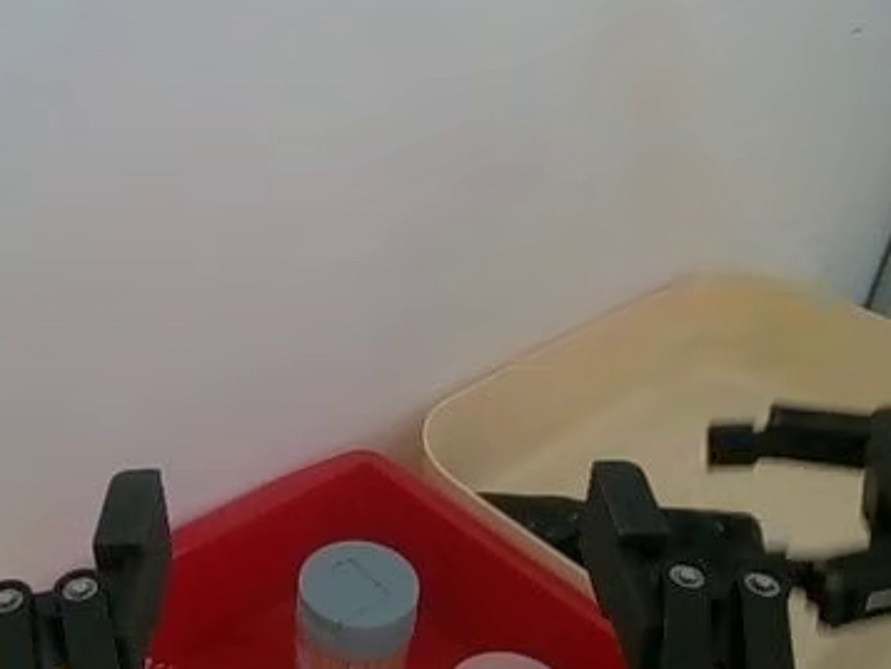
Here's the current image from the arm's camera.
Would you mind estimating how wide the grey-blue lid at (355, 585) is? Report lengths in m. The span of the grey-blue lid at (355, 585) from edge to edge is 0.048 meters.
What depth would a depth sensor at the camera report for the grey-blue lid at (355, 585)? Report lengths in m. Measured from the camera, the grey-blue lid at (355, 585) is 0.414 meters away.
